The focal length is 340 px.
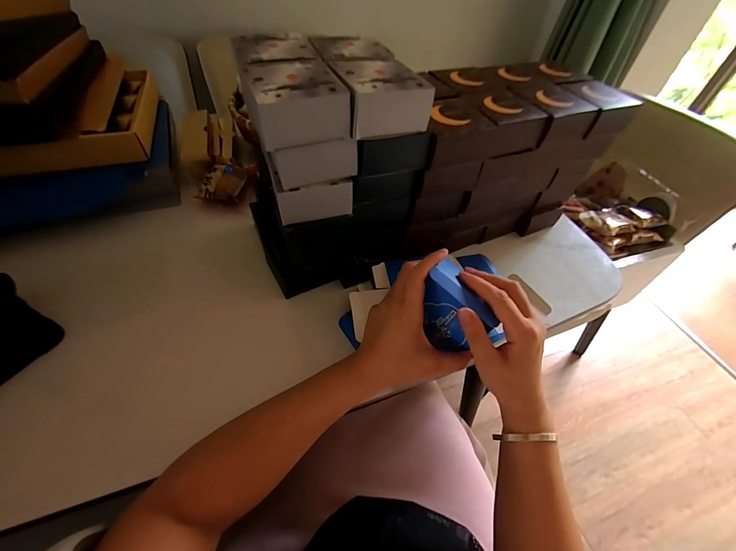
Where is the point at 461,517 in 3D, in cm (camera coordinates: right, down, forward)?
(13.8, 35.8, 50.1)

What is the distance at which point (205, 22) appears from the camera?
0.88 meters

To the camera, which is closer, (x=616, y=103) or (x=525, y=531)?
(x=525, y=531)

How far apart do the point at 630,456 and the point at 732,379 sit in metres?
0.55

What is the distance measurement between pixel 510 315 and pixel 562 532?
20.3cm

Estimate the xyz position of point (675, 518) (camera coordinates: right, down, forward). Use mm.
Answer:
(869, 685, 953)

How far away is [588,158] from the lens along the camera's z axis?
1.773 ft

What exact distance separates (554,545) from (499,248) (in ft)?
1.37

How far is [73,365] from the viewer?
1.493 ft

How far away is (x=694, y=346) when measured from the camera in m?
1.31

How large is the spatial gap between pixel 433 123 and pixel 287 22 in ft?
3.42

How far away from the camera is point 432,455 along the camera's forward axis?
1.820 ft

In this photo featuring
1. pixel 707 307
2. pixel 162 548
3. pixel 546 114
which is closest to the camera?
pixel 162 548

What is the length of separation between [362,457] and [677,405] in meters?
1.26

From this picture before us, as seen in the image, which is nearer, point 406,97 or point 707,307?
point 406,97

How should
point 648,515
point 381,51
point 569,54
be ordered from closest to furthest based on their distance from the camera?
point 381,51 < point 648,515 < point 569,54

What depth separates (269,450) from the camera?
1.055 ft

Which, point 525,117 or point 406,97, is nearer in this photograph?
point 406,97

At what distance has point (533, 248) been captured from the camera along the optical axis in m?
0.59

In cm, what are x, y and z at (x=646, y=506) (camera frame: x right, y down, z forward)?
(80.0, 66.4, 96.9)

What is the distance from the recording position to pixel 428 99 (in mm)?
344

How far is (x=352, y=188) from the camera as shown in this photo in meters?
0.40

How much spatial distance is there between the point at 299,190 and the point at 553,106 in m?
0.35
